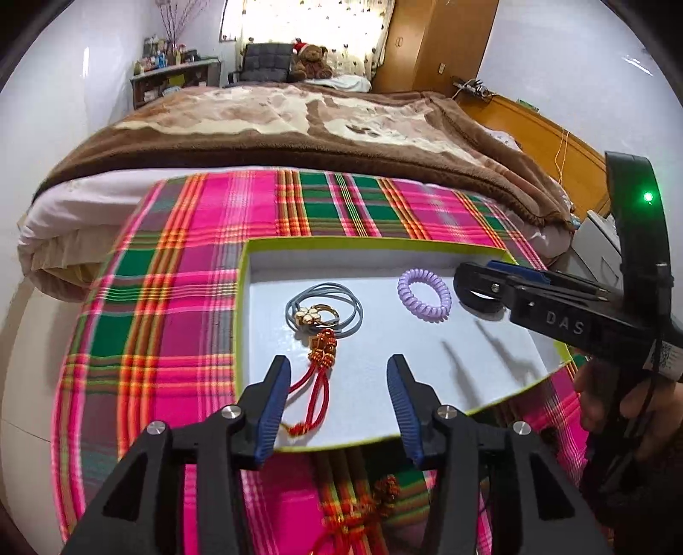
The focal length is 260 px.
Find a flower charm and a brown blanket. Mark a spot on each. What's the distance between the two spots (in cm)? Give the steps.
Flower charm: pixel (307, 316), depth ≈ 17.3 cm
Brown blanket: pixel (200, 128), depth ≈ 53.2 cm
Gap in the image plane ≈ 57.8 cm
Depth gap = 53.2 - 17.3 = 35.9 cm
Straight-line distance = sqrt(gap in the image plane^2 + depth gap^2) = sqrt(57.8^2 + 35.9^2) = 68.0 cm
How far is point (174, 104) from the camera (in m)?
0.680
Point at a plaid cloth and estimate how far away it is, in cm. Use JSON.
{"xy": [150, 351], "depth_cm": 14.8}
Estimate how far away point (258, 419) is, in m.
0.071
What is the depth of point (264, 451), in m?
0.065
